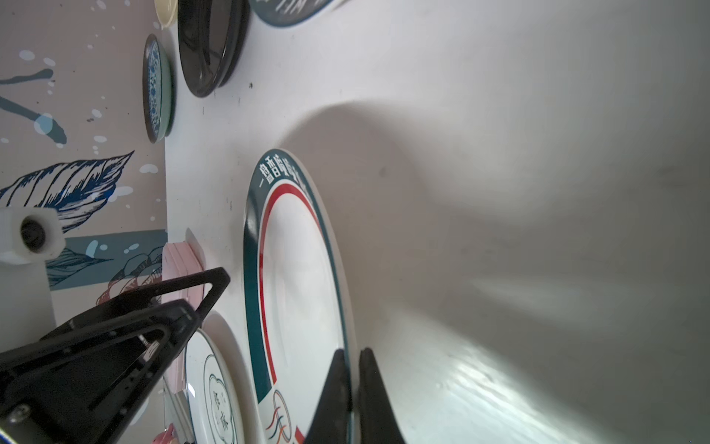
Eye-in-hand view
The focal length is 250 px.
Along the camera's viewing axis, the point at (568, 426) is 0.080 m out.
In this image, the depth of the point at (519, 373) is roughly 0.088 m.
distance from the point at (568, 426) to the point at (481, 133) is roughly 0.095 m
